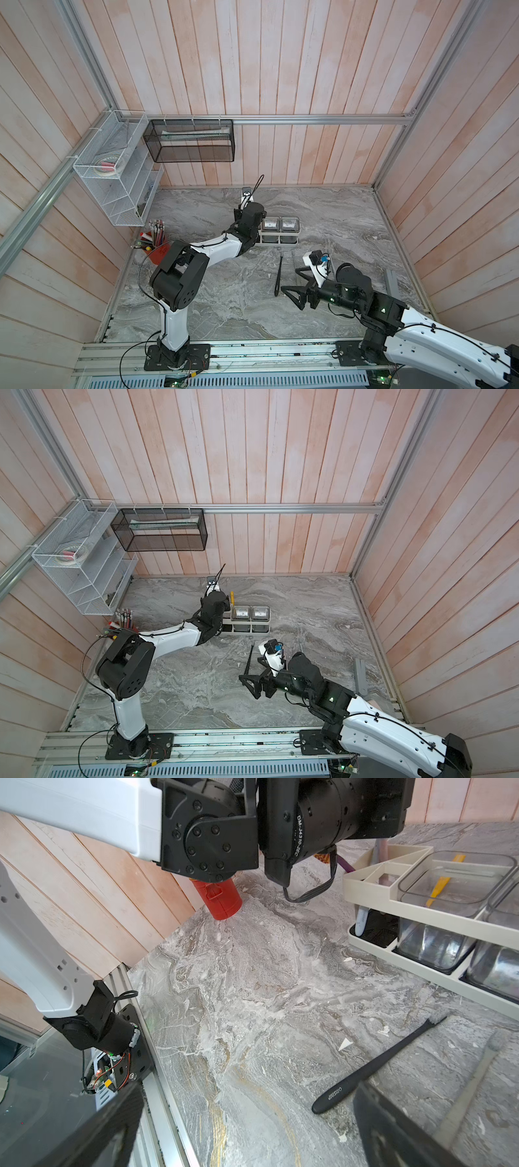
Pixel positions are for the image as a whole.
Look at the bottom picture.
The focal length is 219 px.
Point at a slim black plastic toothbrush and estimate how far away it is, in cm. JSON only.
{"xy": [376, 1064], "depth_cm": 24.9}
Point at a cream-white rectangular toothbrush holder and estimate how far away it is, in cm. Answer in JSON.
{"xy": [368, 892], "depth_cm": 27.6}
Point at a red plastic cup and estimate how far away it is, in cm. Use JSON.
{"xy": [220, 900], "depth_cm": 55.6}
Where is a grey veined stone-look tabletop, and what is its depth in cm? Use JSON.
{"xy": [254, 988], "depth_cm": 40.1}
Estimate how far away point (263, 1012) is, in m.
0.364
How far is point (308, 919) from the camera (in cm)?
45.4
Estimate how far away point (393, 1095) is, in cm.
23.2
